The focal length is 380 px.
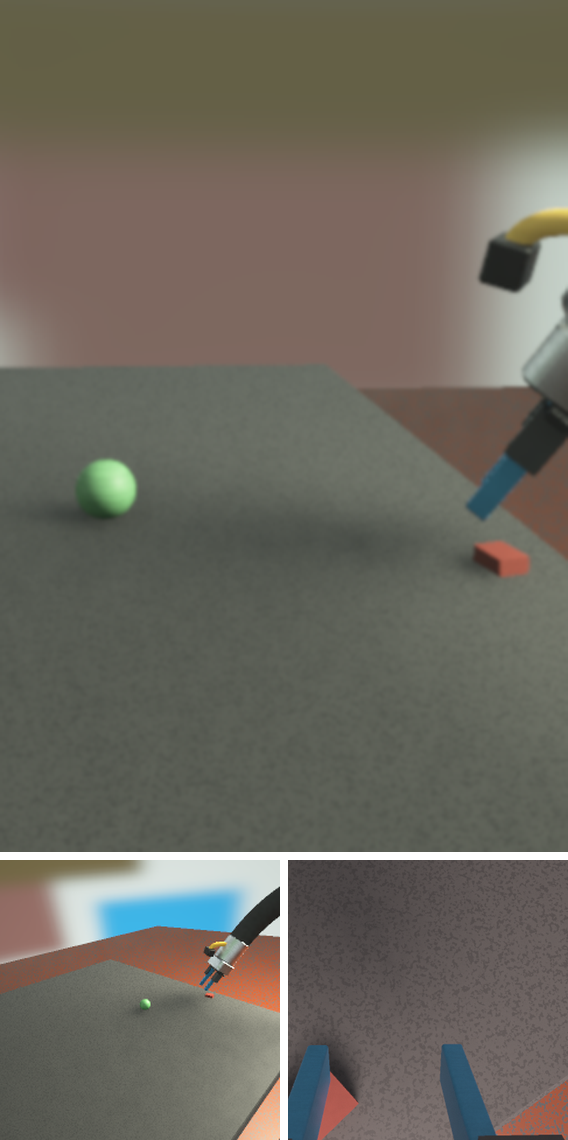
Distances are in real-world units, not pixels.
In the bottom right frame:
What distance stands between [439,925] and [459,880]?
0.077ft

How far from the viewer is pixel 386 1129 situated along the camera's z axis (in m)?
0.140

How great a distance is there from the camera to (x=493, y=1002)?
15.8cm

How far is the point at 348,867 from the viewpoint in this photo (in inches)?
6.25

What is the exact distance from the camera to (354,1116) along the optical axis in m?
0.139

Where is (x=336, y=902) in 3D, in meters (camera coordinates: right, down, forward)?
(-0.038, -0.041, 0.154)

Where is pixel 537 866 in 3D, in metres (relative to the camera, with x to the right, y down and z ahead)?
(0.050, -0.061, 0.176)

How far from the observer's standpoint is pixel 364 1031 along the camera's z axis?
0.478 ft

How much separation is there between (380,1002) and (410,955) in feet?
0.076

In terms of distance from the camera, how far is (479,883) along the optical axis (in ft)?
0.554

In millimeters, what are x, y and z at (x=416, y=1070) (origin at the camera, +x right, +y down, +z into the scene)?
(-4, 27, 147)

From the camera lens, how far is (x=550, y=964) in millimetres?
167

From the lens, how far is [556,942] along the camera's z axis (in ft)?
0.556

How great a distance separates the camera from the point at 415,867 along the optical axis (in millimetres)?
165
